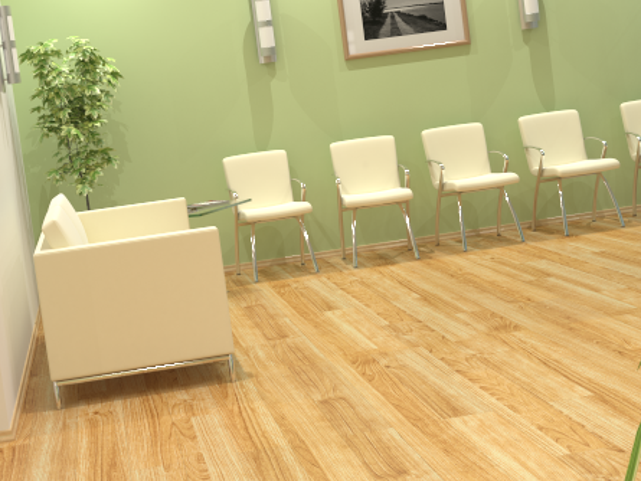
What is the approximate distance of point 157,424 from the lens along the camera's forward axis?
5498 mm

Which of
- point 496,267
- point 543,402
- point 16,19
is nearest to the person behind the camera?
point 543,402

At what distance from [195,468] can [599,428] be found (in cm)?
148

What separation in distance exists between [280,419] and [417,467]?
968 mm

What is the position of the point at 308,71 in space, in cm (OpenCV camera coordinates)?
(-9, -129, 971)

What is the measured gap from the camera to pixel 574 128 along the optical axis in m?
9.94

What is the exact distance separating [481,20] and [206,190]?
8.22ft

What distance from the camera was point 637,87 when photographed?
1019 cm

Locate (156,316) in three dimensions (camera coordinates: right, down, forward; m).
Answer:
(-0.77, 0.35, 5.99)

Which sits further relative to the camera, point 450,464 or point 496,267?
point 496,267

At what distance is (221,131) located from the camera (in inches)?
379

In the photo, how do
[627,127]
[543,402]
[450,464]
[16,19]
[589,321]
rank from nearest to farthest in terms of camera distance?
[450,464] → [543,402] → [589,321] → [16,19] → [627,127]

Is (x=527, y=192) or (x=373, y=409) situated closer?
(x=373, y=409)

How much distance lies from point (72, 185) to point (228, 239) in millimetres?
1249

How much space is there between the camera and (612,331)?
6212 mm

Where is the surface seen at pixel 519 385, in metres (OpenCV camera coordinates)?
(0.83, 0.60, 5.44)

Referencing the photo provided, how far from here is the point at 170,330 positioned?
19.7ft

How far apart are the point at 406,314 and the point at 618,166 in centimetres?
296

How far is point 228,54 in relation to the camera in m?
9.58

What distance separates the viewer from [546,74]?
396 inches

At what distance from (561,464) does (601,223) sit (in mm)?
5710

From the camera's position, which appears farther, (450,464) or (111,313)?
(111,313)

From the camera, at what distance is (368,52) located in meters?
9.76
